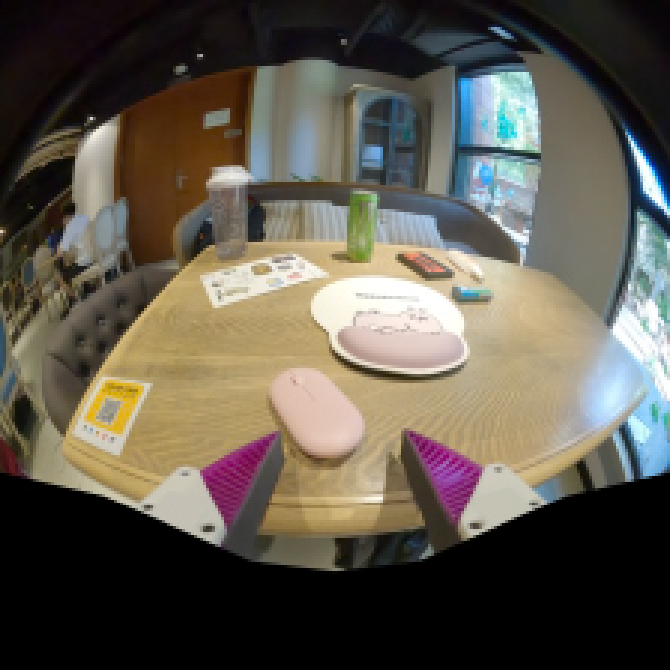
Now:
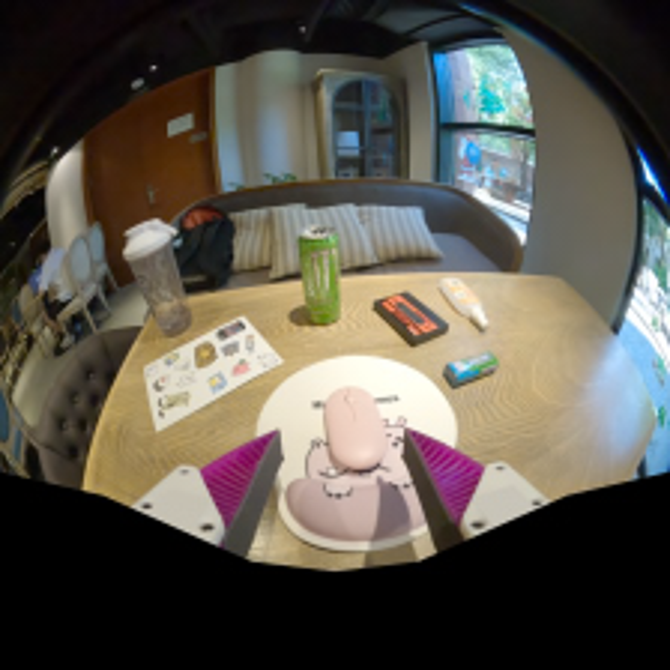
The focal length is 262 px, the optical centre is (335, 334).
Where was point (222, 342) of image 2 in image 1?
[277, 264]
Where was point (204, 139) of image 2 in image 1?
[239, 135]
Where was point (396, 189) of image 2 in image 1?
[413, 199]
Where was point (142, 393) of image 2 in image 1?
[198, 289]
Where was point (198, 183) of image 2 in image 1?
hidden
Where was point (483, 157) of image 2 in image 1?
[494, 179]
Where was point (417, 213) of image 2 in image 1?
[430, 221]
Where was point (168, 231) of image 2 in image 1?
[247, 176]
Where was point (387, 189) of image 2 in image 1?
[405, 198]
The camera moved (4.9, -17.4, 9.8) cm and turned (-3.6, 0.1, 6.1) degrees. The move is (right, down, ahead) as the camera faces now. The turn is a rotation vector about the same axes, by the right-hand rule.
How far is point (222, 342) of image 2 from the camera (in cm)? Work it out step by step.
Same point in image 1: (277, 264)
Lens distortion: too large to triangulate
Estimated depth ≈ 40.3 cm
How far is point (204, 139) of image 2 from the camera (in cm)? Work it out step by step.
Same point in image 1: (239, 135)
Lens distortion: too large to triangulate
Estimated depth ≈ 188.8 cm
